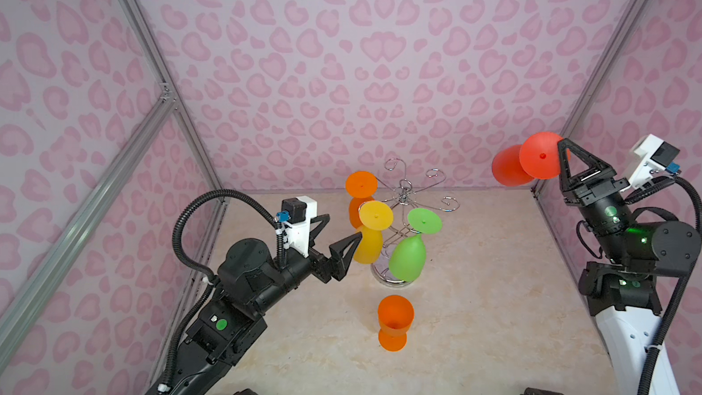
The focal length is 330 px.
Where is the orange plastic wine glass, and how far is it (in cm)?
(395, 313), 76.8 cm
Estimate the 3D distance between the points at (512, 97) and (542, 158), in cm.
55.2
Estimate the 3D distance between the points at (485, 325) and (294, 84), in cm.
86.2
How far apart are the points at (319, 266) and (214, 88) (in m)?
0.717
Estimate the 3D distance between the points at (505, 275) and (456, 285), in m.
0.160
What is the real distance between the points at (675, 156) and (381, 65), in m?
0.685
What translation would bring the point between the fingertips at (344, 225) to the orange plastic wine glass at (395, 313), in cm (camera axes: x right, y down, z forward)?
11.0, 20.4, 15.7
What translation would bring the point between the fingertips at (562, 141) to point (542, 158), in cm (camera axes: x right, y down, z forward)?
-2.8, 2.4, 0.8
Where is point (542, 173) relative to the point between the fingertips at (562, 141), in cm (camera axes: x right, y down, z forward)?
-2.8, 4.9, 0.8
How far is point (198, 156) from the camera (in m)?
1.098
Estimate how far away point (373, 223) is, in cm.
70.8
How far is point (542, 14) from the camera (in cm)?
82.9
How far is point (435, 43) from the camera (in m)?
0.882
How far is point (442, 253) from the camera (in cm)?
106.0
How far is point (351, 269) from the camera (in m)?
1.018
